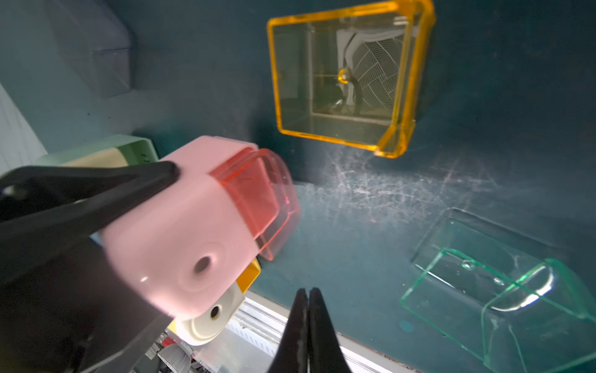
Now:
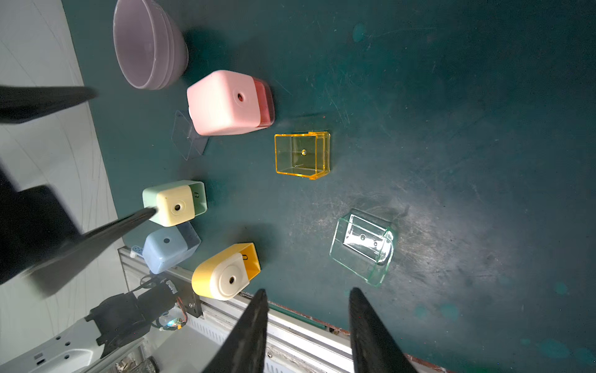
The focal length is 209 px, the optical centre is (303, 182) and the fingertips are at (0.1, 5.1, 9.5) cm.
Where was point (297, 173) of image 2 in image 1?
[329, 134]
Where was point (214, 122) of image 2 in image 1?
out of view
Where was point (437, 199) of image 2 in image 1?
out of view
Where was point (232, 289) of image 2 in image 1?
[215, 327]
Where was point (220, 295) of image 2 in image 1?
[196, 340]
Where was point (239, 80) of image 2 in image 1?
out of view
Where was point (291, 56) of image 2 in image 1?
out of view
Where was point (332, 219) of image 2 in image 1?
[398, 223]
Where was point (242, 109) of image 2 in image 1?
out of view
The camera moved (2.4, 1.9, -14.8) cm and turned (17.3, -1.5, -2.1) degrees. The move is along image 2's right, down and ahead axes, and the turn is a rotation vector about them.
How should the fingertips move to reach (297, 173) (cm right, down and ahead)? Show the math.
In image 1: (329, 134)
Lens distortion: small
Corrected for the turn = (329, 134) rotated by (-17.3, 1.5, 2.1) degrees = (335, 199)
Parallax in x = 335 − 297 = 38 px
Pixels from centre = 335 − 303 = 32 px
Depth = (focal length × move right − pixels from centre × move ahead) / parallax = (209 × 2.4 − 32 × (-14.8)) / 38 = (501.6 − (-473.6)) / 38 = 975.2 / 38 = 25.7 cm
Right of the camera = (x − centre x) × depth / focal length = (297 − 303) × 25.7 / 209 = -0.7 cm
Down from the camera = (y − centre y) × depth / focal length = (173 − 182) × 25.7 / 209 = -1.1 cm
From the fingertips = (right, down, depth) − fingertips = (-0.7, -1.1, 25.7) − (0.1, 5.1, 9.5) = (-0.8, -6.2, 16.2) cm
If I closed now, would that point be between the fingertips? no
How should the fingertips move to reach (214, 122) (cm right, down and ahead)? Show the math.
In image 1: out of view, so can't triangulate
Estimated depth ≈ 22.5 cm
Right of the camera ≈ -9.5 cm
Down from the camera ≈ -6.0 cm
From the fingertips = (right, down, depth) − fingertips = (-9.5, -6.0, 22.5) − (0.1, 5.1, 9.5) = (-9.6, -11.1, 13.0) cm
If I closed now, would that point be between the fingertips? no
